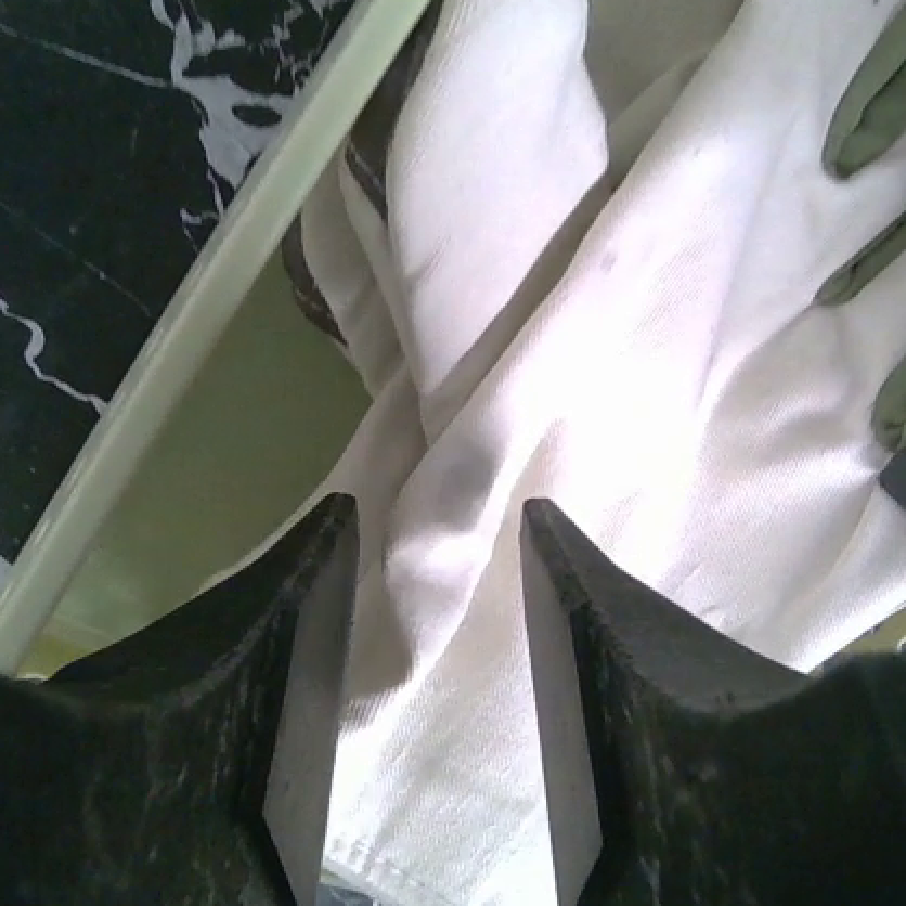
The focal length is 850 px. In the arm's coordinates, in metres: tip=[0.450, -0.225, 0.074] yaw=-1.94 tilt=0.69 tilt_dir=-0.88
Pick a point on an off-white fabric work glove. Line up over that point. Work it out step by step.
Off-white fabric work glove: at (675, 315)
Going straight down, the gripper lands at: (438, 515)
Offset right in the picture ≈ 0.050 m
Offset up in the picture ≈ 0.031 m
Picture right, in the arm's axes = (cos(yaw), sin(yaw)) = (cos(-1.94), sin(-1.94)) = (-0.361, -0.933)
Picture up, in the arm's axes = (-sin(yaw), cos(yaw)) = (0.933, -0.361)
Move = offset right · picture right + offset up · picture up = 0.050 · (-0.361, -0.933) + 0.031 · (0.933, -0.361) = (0.011, -0.058) m
Target = tip + move = (0.450, -0.225) + (0.011, -0.058) = (0.461, -0.283) m
Length of the move = √(0.011² + (-0.058)²) = 0.059 m
Already lined up (within 0.02 m)? 0.059 ≥ 0.02, so no
